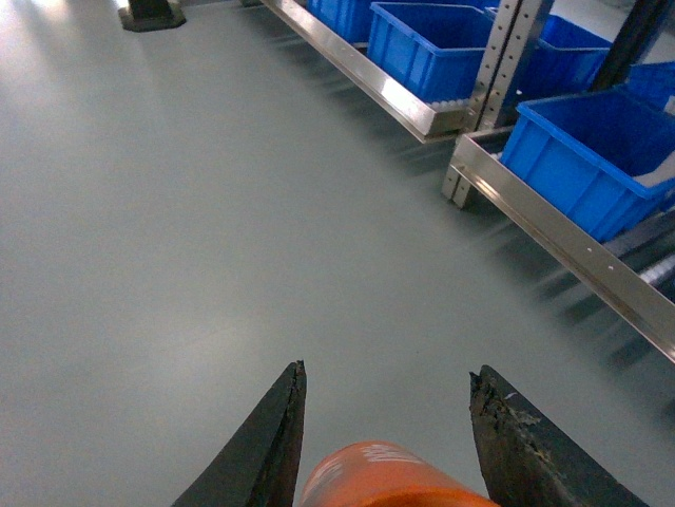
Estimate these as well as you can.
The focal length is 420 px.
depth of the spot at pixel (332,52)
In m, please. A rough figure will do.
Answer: 1.6
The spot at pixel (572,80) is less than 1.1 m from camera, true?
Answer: No.
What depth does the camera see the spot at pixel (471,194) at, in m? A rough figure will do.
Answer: 1.5
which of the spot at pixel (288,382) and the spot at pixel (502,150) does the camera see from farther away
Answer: spot at pixel (502,150)
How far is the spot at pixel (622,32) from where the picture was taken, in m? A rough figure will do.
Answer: 1.4
